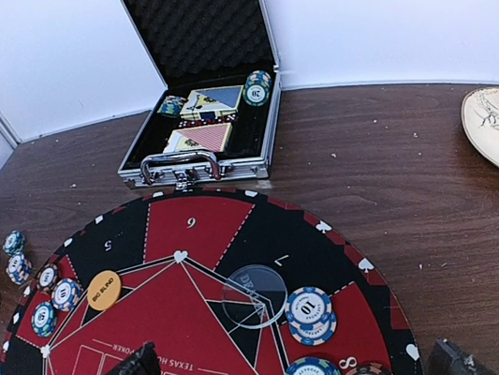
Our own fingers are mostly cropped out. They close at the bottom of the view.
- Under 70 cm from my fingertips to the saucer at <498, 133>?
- yes
